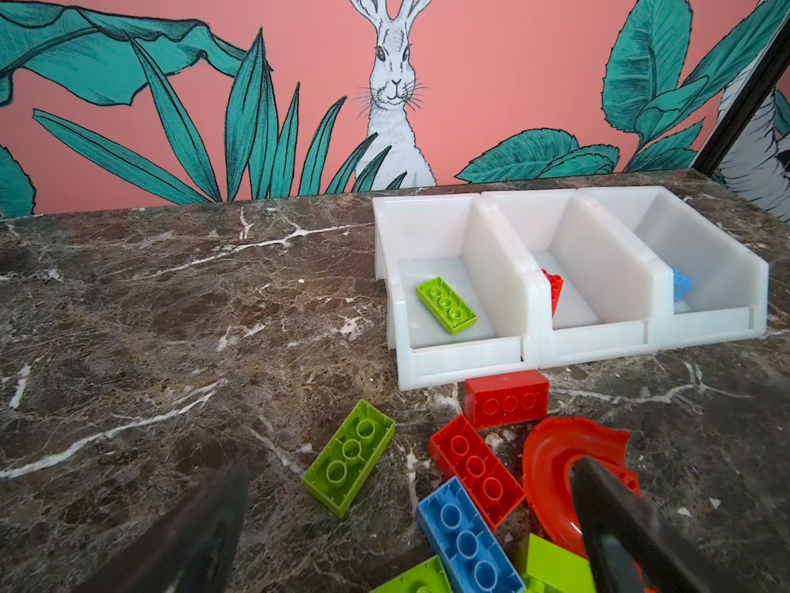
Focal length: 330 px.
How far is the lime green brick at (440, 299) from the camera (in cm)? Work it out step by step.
True span ~ 6.7 cm
Edge pixels: (424, 283), (467, 328)
Span in the image = sqrt((467 - 424)**2 + (328 - 283)**2) = 62 px
Distance from the camera = focal length * true span / span in the image = 330 * 6.7 / 62 = 35.7 cm
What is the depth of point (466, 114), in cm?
51.8
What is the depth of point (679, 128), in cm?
64.1
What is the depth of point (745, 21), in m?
0.541
